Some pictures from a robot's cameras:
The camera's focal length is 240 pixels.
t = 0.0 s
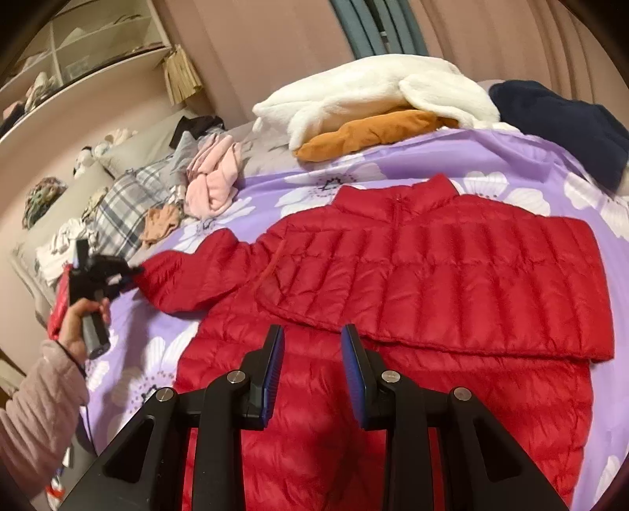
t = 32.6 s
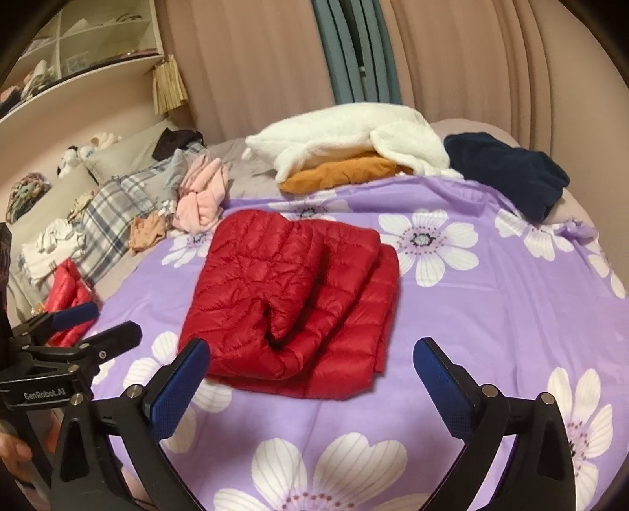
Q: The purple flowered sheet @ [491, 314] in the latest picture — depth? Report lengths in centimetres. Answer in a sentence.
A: I'd estimate 28.2 cm.
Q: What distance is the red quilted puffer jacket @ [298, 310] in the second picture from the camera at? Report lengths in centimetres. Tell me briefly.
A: About 24.6 cm from the camera.
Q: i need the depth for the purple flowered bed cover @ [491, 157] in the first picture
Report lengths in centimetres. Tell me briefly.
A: About 29.1 cm from the camera.
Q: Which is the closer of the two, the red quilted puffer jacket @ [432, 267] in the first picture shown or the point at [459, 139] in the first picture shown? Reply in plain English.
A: The red quilted puffer jacket @ [432, 267] in the first picture shown, I think.
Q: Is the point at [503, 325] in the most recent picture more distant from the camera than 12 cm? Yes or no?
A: yes
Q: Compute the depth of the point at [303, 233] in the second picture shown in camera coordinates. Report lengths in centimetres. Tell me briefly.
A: 29.1 cm or so.
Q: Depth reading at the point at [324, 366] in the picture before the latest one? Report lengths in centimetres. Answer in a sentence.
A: I'd say 17.9 cm.
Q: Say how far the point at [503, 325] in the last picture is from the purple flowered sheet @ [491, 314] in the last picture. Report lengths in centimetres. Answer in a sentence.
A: It comes to 2.7 cm.
